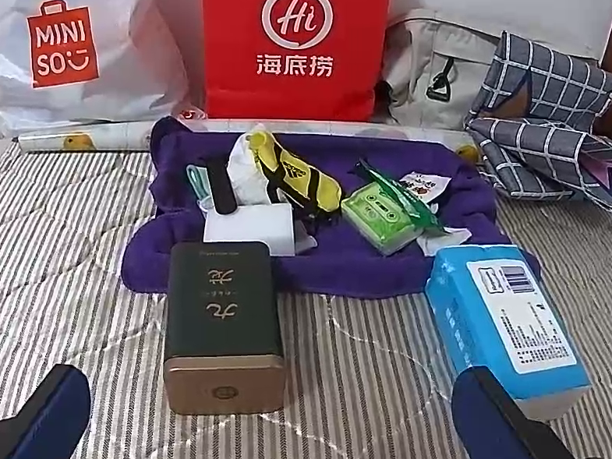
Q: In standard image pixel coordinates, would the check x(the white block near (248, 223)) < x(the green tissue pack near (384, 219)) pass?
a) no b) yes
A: b) yes
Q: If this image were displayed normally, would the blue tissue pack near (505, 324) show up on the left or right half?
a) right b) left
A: a) right
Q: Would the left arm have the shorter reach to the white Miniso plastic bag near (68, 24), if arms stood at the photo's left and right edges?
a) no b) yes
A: b) yes
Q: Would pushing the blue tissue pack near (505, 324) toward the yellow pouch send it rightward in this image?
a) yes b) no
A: b) no
